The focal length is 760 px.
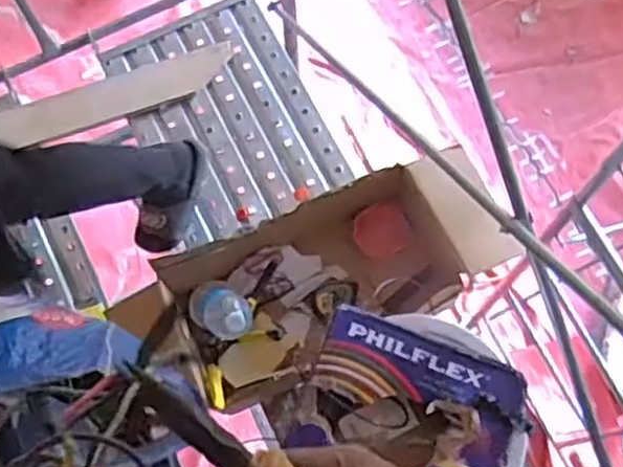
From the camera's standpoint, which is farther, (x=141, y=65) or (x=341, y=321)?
(x=141, y=65)

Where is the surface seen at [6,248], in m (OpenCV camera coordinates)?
(-0.614, 0.031, 1.517)

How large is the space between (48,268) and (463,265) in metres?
0.851

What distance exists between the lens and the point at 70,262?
157.5 centimetres

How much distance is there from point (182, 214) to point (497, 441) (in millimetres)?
824

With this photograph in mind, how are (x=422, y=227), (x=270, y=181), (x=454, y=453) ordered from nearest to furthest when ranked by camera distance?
(x=454, y=453), (x=422, y=227), (x=270, y=181)

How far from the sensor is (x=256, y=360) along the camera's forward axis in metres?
1.390

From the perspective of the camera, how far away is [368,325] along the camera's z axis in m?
1.017

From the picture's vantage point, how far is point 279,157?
1.650 metres

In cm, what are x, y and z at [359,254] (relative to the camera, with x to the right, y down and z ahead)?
(9.7, 4.3, 152.5)

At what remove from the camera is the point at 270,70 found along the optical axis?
5.663 ft

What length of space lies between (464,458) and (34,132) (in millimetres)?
1208

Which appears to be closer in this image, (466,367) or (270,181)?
(466,367)

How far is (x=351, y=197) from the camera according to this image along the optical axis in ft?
4.754

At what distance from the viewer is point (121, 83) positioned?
171.6 centimetres

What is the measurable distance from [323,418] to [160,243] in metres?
0.686

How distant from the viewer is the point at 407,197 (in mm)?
1448

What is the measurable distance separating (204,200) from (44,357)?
652 mm

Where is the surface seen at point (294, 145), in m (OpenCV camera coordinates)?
(-0.037, -0.194, 1.656)

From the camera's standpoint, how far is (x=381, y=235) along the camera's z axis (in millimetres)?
1506

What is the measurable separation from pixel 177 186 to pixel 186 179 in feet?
0.082

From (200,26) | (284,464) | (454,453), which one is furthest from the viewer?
(200,26)
